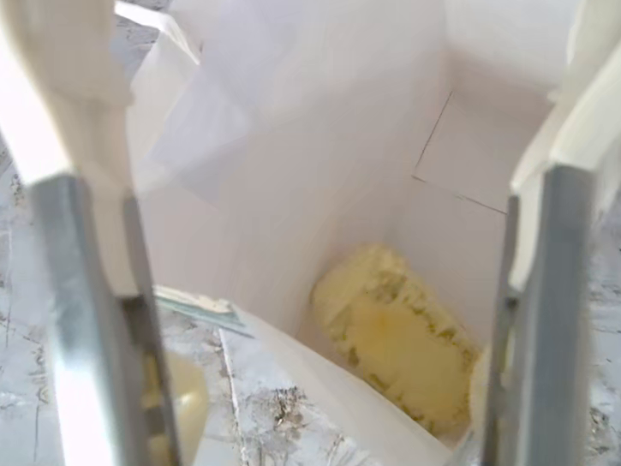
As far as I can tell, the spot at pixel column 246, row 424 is 40.0 cm from the camera.
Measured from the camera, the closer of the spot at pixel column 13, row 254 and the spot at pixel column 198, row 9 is the spot at pixel column 198, row 9.
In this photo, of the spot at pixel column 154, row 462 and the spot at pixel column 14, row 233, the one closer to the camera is the spot at pixel column 154, row 462.
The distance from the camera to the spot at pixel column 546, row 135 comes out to 6.4 cm.
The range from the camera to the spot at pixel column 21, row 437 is 44.7 cm.
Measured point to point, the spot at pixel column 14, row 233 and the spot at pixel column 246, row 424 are 25.9 cm apart.
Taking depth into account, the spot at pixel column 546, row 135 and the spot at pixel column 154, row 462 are 5.4 cm apart.
